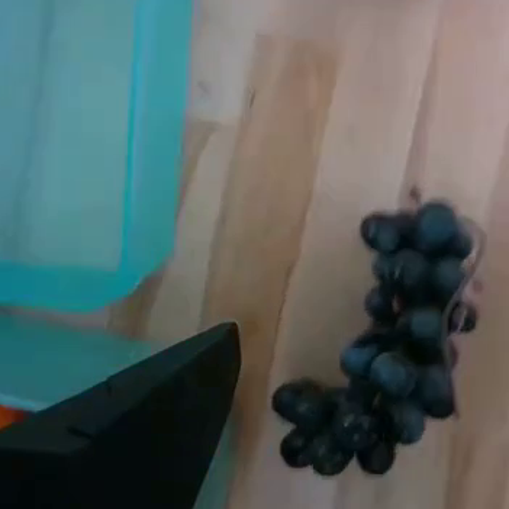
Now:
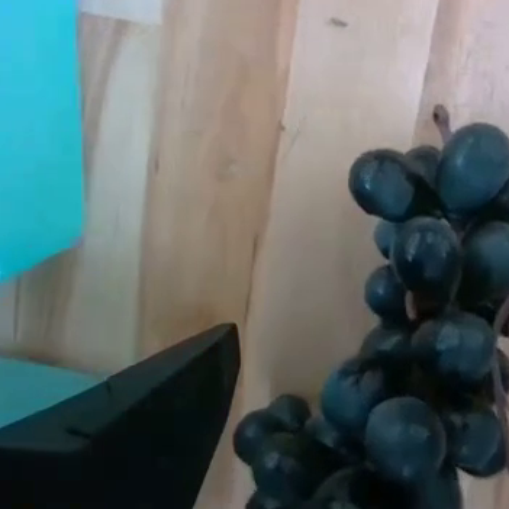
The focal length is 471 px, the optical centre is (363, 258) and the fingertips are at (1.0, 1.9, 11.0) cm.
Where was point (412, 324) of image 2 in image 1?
[395, 318]
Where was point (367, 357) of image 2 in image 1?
[367, 337]
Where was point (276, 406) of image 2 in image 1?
[300, 381]
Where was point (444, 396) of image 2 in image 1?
[416, 355]
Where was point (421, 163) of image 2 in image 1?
[403, 220]
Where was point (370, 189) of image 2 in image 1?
[373, 234]
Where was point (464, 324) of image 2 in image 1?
[427, 311]
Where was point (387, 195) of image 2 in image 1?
[384, 238]
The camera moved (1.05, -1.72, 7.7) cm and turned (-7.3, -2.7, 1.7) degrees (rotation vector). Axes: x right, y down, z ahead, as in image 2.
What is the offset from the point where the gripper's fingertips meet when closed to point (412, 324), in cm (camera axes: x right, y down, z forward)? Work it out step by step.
In image 1: (395, 318)
Lens distortion: small
Without the rotation = (395, 318) rotated by (7.3, 2.7, -1.7) degrees = (418, 256)
Parallax in y = 256 - 324 = -68 px
Pixels from centre = 256 - 258 = -2 px
Depth = (focal length · move down - pixels from centre · move ahead) / parallax = (471 · (-1.72) - (-2) · 7.7) / (-68) = (-810.12 - (-15.4)) / (-68) = -794.72 / (-68) = 11.7 cm
Right of the camera = (x - centre x) · depth / focal length = (412 - 363) · 11.7 / 471 = 1.2 cm
Down from the camera = (y - centre y) · depth / focal length = (324 - 258) · 11.7 / 471 = 1.6 cm
From the fingertips = (right, down, depth) - fingertips = (1.2, 1.6, 11.7) - (1.0, 1.9, 11.0) = (0.2, -0.3, 0.7) cm
Between the fingers? maybe
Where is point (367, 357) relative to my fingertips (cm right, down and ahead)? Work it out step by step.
In image 1: (367, 337)
Lens distortion: small
Without the rotation = (367, 337) rotated by (7.3, 2.7, -1.7) degrees = (390, 276)
Parallax in y = 276 - 357 = -81 px
Pixels from centre = 276 - 258 = 18 px
Depth = (focal length · move down - pixels from centre · move ahead) / parallax = (471 · (-1.72) - 18 · 7.7) / (-81) = (-810.12 - 138.6) / (-81) = -948.72 / (-81) = 11.7 cm
Right of the camera = (x - centre x) · depth / focal length = (367 - 363) · 11.7 / 471 = 0.1 cm
Down from the camera = (y - centre y) · depth / focal length = (357 - 258) · 11.7 / 471 = 2.5 cm
From the fingertips = (right, down, depth) - fingertips = (0.1, 2.5, 11.7) - (1.0, 1.9, 11.0) = (-0.9, 0.6, 0.7) cm
Between the fingers? maybe
